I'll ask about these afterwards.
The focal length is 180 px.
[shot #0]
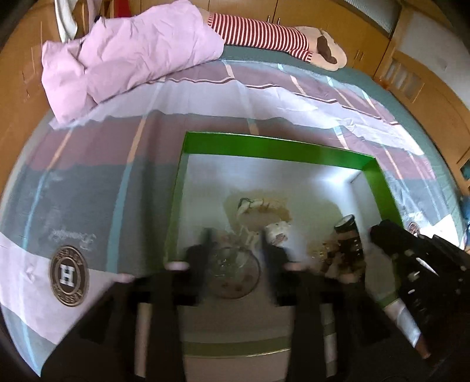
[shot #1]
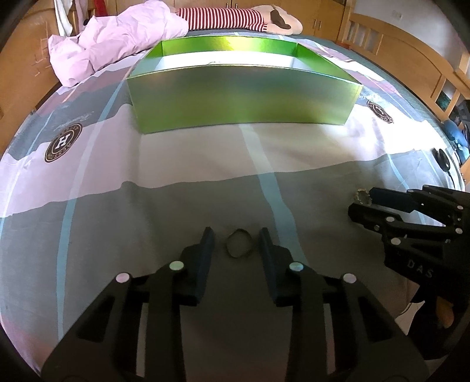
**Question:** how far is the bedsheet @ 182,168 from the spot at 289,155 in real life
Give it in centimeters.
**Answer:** About 10.6 centimeters.

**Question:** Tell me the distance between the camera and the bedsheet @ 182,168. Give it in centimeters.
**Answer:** The camera is 16.0 centimeters from the bedsheet @ 182,168.

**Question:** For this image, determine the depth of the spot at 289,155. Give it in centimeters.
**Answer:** About 17.8 centimeters from the camera.

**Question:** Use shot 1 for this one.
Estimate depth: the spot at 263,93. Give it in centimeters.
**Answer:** I'd say 17.1 centimeters.

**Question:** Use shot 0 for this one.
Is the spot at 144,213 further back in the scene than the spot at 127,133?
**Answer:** no

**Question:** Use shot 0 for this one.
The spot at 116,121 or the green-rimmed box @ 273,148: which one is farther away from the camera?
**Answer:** That would be the spot at 116,121.

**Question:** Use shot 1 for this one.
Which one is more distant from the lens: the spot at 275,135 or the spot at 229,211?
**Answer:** The spot at 275,135 sits farther back.

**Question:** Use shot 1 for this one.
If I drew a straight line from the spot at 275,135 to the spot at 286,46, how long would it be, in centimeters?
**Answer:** I get 25.5 centimeters.

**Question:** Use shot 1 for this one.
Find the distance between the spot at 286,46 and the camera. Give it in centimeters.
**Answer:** Somewhere near 28.0 centimeters.

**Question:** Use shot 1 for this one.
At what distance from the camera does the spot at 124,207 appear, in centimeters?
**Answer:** About 13.2 centimeters from the camera.

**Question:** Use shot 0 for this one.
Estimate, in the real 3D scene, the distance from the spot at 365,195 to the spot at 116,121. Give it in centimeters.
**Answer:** About 46.9 centimeters.

